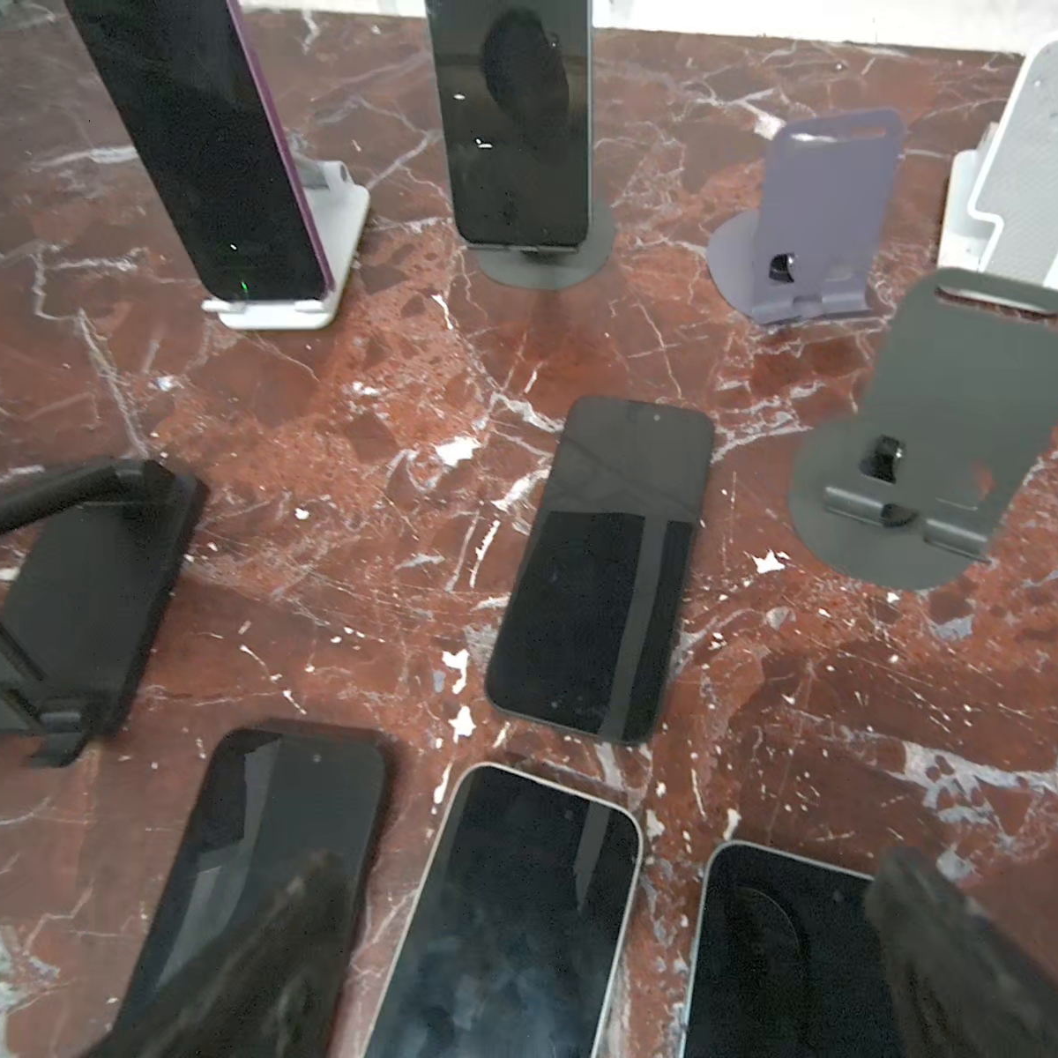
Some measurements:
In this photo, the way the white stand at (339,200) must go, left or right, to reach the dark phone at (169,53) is left.
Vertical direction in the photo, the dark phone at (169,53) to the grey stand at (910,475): down.
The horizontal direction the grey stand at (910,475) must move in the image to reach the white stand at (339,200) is left.
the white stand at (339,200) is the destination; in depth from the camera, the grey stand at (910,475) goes farther
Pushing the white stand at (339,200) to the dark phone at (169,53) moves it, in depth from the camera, closer
